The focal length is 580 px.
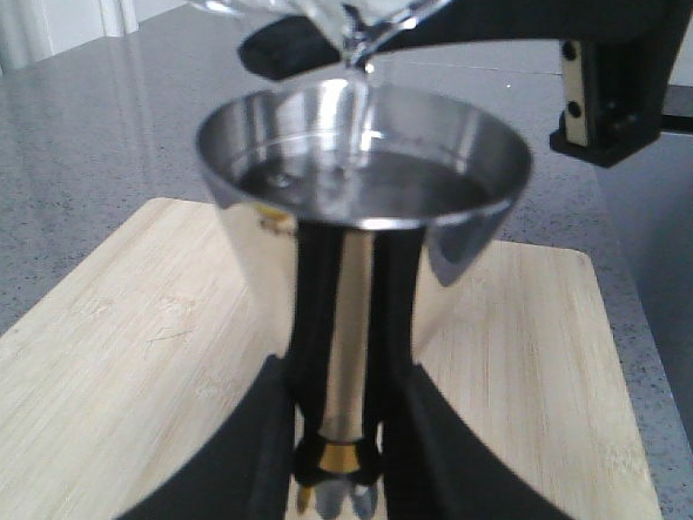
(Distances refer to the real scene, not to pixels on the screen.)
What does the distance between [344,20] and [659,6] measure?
0.065 meters

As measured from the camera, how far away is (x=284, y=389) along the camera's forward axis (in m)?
0.097

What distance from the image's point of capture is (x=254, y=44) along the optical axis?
0.100m

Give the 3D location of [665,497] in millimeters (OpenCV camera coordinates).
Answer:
(124, 92, 233)

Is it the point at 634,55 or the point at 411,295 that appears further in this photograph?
the point at 634,55

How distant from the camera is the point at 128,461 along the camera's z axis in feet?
0.716

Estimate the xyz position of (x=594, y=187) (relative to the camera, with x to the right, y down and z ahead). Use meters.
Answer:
(0.196, -0.058, 0.459)

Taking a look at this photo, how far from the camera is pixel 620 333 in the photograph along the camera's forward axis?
1.026 feet

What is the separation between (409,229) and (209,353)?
21.5 cm

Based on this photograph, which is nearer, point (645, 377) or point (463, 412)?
point (463, 412)

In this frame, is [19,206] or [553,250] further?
[19,206]

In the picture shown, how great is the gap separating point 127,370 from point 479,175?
0.207 metres

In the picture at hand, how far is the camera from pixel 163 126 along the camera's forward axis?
54.1cm

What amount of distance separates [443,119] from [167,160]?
41.8 centimetres

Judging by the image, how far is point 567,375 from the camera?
262 mm

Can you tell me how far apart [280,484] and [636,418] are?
217mm

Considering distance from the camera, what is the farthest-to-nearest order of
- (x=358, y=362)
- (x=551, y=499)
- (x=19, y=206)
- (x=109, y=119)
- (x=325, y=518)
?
1. (x=109, y=119)
2. (x=19, y=206)
3. (x=551, y=499)
4. (x=325, y=518)
5. (x=358, y=362)

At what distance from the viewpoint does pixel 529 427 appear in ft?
0.777

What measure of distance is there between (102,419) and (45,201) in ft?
0.787

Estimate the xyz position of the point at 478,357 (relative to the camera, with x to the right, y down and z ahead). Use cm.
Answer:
(6.0, 4.4, 26.8)

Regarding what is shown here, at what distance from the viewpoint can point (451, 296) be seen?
0.087 metres

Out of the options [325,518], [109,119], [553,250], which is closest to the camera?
[325,518]

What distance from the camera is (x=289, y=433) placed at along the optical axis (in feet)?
0.289
